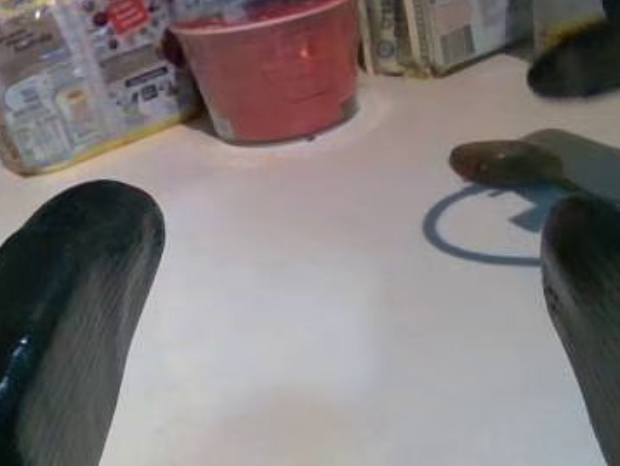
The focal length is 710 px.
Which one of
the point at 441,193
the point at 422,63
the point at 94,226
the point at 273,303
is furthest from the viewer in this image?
the point at 422,63

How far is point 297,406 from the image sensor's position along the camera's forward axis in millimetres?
246

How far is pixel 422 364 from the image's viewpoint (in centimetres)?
25.3

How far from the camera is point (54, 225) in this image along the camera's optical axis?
0.270ft

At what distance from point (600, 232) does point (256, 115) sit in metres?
0.37

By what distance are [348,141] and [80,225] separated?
14.32 inches

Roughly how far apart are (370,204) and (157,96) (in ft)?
0.72

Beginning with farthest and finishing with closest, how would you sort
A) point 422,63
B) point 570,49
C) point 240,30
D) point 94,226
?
point 422,63 > point 240,30 > point 570,49 > point 94,226

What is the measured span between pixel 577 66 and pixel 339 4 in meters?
0.20

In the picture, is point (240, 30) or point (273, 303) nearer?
point (273, 303)

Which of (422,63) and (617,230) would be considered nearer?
(617,230)

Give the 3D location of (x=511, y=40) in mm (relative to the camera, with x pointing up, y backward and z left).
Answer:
(143, -517, -150)

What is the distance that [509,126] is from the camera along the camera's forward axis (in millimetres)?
412

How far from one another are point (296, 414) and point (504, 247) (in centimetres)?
12.1

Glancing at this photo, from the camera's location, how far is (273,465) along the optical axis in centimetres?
22.6

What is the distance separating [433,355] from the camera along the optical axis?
0.26 m

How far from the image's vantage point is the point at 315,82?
437mm

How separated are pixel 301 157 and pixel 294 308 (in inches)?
6.25

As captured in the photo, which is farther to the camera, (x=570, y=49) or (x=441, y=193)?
(x=441, y=193)

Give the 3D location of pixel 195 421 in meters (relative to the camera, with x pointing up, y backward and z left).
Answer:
(-0.064, -0.249, 0.039)

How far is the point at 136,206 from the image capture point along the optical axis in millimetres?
95

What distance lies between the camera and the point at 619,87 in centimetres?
24.9

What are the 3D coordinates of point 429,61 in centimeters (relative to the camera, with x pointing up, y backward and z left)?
(12.2, -49.7, -8.5)
